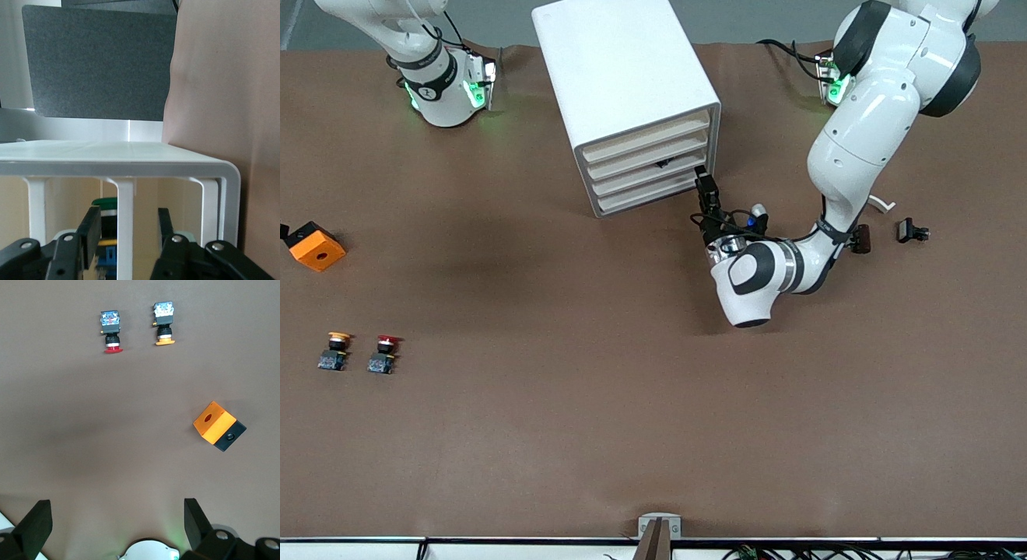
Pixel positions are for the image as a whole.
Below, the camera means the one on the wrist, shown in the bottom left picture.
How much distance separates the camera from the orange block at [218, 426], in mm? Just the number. 472
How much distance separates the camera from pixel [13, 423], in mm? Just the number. 528
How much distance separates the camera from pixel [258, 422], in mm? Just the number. 555
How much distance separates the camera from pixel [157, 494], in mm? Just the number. 623
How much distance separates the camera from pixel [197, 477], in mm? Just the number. 608
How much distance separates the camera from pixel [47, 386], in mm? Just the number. 499
